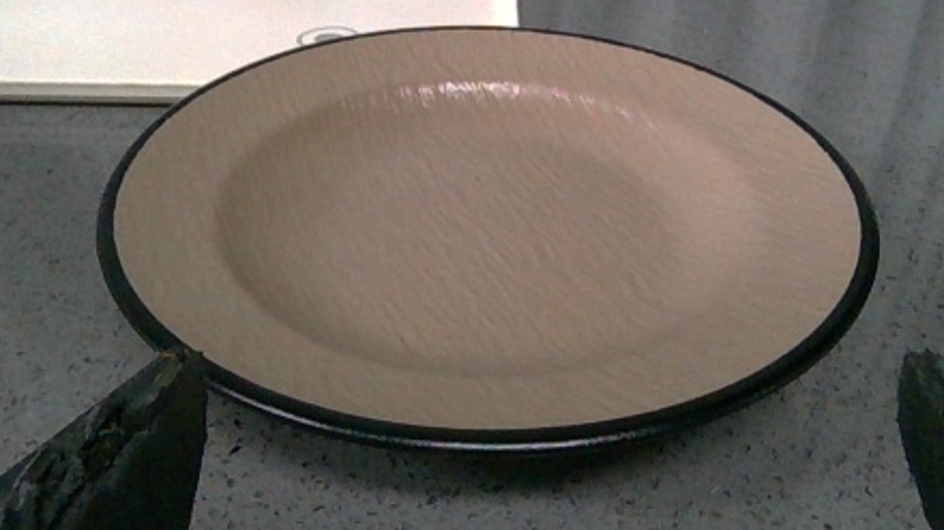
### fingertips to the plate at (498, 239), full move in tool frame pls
Right 0.003 metres, down 0.089 metres, forward 0.163 metres.

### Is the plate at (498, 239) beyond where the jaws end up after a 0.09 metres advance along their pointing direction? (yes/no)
Yes.

